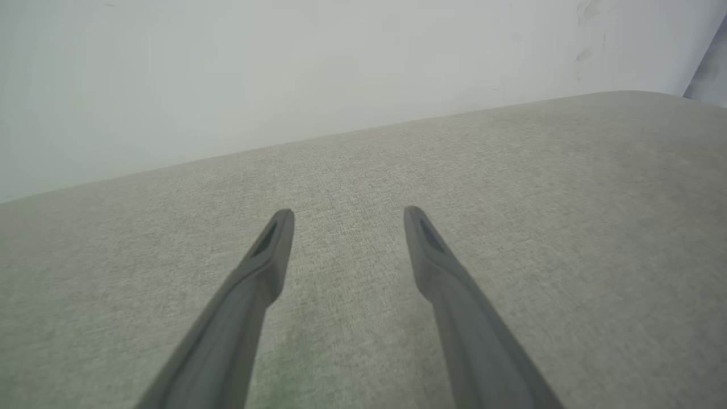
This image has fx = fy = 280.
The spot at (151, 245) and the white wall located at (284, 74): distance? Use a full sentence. The direct distance between the spot at (151, 245) and the white wall located at (284, 74) works out to 34.7 cm.
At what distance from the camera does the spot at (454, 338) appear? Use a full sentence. Relative to the camera, the spot at (454, 338) sits at a depth of 6.7 cm.
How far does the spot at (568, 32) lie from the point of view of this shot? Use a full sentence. The distance between the camera and the spot at (568, 32) comes out to 55.3 cm.
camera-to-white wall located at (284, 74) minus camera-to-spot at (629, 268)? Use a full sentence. Taking the spot at (629, 268) as the reference, the white wall located at (284, 74) is farther away by 30.0 cm.
